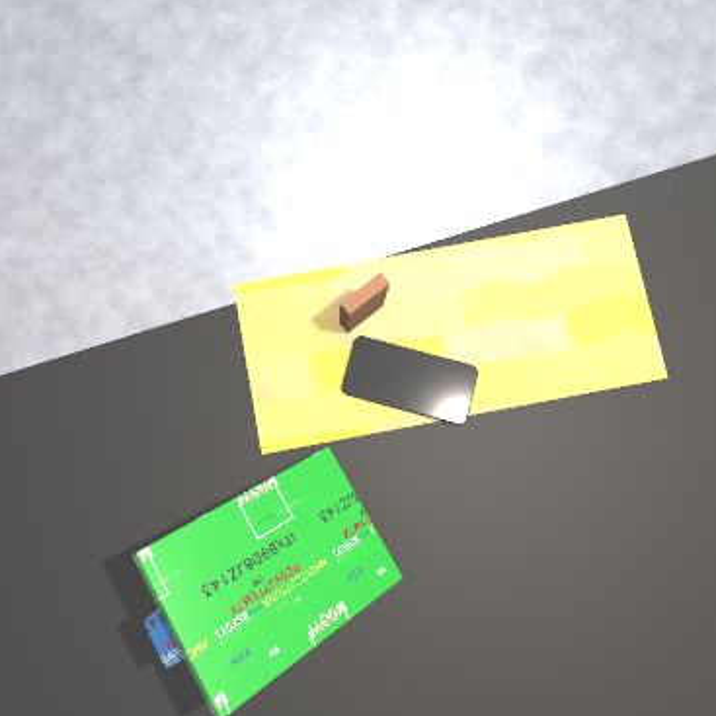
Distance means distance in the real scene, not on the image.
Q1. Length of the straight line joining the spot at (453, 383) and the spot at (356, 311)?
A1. 16 cm

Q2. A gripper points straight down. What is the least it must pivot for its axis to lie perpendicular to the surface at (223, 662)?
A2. 32 deg

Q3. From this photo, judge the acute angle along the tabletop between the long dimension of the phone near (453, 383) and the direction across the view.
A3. 15 deg

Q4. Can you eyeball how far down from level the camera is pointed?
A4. 81 deg

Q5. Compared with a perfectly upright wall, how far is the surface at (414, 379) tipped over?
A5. 90 deg

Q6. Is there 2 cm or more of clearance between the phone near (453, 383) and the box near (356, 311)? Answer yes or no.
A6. no

